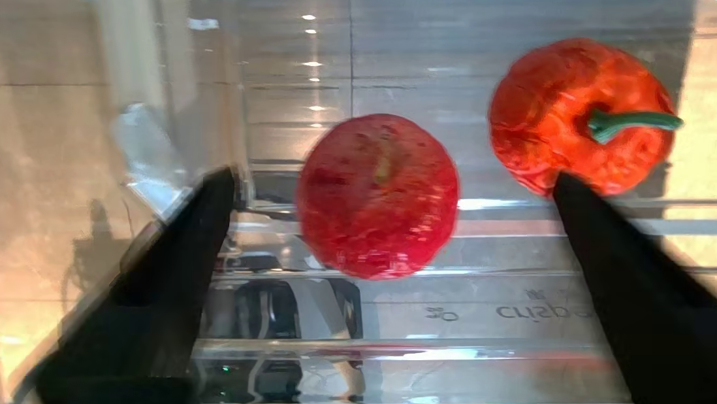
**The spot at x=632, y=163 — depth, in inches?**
Approx. 6.9 inches.

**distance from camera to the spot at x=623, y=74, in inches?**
Approx. 6.6 inches.

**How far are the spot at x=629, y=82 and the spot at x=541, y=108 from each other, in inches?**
Approx. 1.4 inches.

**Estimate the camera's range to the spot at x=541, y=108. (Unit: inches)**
Approx. 6.8 inches.

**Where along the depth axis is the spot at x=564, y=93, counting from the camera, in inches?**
Approx. 6.6 inches.

